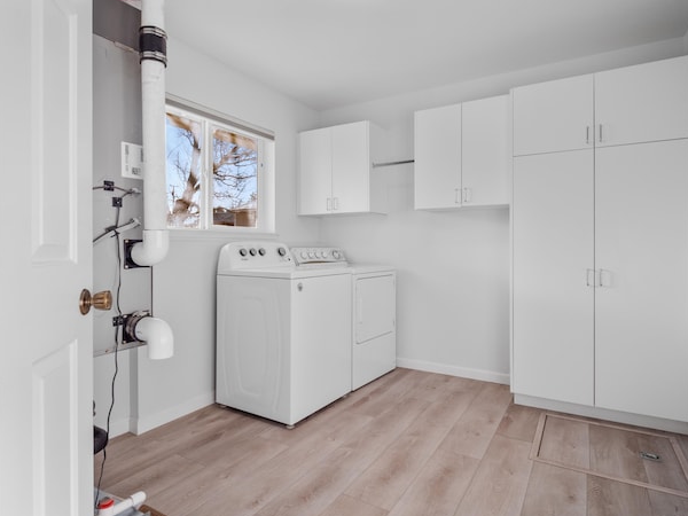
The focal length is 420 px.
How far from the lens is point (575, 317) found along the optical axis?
2612 mm

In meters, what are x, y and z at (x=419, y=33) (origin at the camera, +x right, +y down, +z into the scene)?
(0.47, -1.39, 2.58)

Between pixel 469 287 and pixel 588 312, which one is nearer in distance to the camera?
pixel 588 312

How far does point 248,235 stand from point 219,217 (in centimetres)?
25

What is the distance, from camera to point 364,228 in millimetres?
3872

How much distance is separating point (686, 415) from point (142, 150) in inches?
120

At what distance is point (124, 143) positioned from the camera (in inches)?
59.0

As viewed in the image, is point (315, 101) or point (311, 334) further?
point (315, 101)

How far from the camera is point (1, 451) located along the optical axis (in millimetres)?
639

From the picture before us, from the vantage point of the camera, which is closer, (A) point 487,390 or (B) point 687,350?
(B) point 687,350

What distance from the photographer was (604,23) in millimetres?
2461

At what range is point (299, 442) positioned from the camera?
91.4 inches

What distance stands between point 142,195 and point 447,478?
1810mm

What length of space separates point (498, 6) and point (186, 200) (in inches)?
87.5

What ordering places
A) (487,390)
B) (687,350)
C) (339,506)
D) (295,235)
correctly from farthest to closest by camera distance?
(295,235)
(487,390)
(687,350)
(339,506)

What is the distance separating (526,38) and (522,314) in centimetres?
177

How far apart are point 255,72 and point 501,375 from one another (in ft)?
9.81

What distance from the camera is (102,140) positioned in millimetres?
1416

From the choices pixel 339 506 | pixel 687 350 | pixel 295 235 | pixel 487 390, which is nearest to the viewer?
pixel 339 506

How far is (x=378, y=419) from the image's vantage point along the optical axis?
2.63 metres

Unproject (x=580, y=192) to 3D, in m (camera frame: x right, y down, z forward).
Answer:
(1.46, -0.41, 2.57)

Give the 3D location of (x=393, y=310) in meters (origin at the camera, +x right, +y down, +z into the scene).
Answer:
(0.43, 0.45, 3.59)

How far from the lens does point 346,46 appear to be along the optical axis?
2744mm
